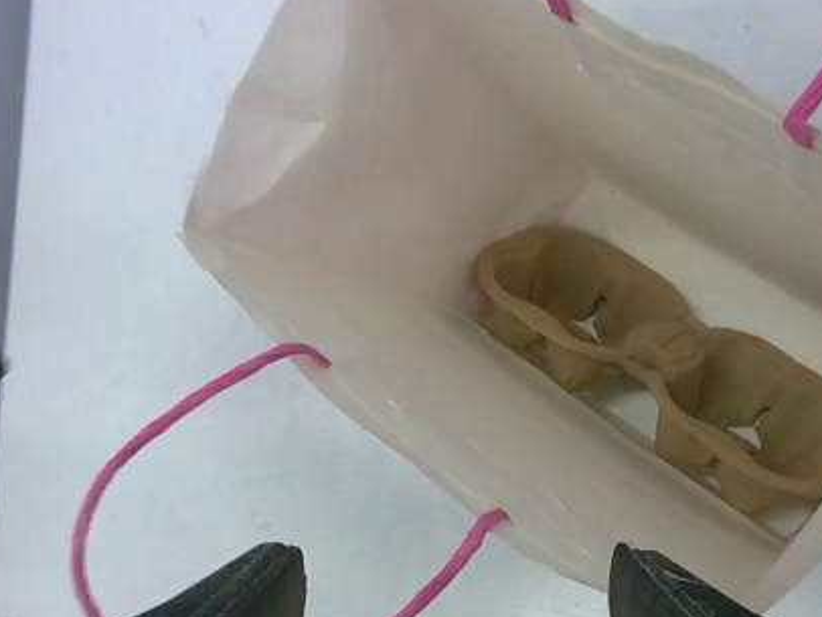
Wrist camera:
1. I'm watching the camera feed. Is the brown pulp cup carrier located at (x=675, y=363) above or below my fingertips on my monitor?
above
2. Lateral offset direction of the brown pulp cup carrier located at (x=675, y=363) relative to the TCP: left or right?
right
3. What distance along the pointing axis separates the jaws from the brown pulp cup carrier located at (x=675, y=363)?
7.8 inches
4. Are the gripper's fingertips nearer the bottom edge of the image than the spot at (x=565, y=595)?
no
